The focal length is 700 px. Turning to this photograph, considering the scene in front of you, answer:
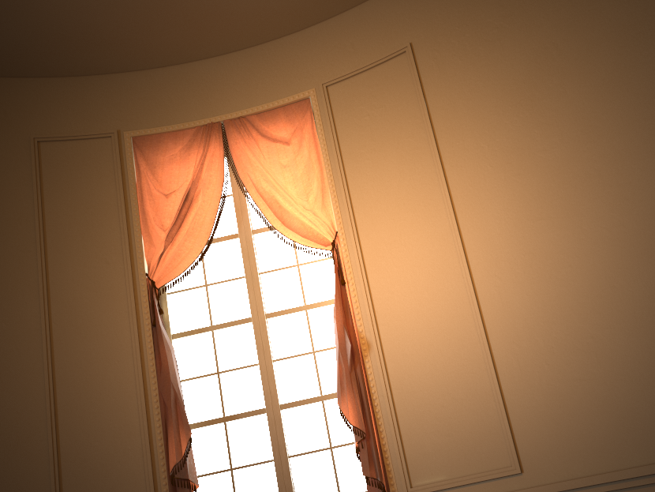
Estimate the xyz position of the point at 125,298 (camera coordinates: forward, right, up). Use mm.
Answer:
(4645, -1316, -347)

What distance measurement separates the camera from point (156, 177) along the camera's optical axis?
498 cm

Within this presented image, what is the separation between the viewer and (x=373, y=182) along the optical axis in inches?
181

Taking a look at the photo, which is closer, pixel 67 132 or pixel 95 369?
pixel 95 369

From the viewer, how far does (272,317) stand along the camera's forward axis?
4.75 metres

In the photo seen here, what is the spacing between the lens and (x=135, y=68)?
5.24 m

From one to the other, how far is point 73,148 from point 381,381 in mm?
2677

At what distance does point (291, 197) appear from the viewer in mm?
4802

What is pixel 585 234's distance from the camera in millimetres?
3728

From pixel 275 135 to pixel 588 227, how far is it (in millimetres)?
2258

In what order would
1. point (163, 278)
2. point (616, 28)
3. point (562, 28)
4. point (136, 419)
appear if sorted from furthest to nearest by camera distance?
1. point (163, 278)
2. point (136, 419)
3. point (562, 28)
4. point (616, 28)

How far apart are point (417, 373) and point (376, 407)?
1.06ft

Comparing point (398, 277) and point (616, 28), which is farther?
point (398, 277)

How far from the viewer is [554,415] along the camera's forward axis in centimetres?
368

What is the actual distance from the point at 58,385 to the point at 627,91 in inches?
146

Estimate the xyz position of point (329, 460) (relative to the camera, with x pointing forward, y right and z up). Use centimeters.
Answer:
(440, 1, -136)

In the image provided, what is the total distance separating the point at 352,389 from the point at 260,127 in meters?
1.99

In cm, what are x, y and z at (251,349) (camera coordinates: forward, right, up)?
(471, -51, -69)

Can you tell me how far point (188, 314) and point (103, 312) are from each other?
55 centimetres

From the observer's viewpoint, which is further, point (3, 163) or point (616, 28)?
point (3, 163)

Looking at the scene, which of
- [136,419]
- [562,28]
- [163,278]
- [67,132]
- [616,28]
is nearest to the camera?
[616,28]

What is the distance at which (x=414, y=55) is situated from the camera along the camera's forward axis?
466cm

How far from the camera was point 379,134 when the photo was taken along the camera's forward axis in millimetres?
4667
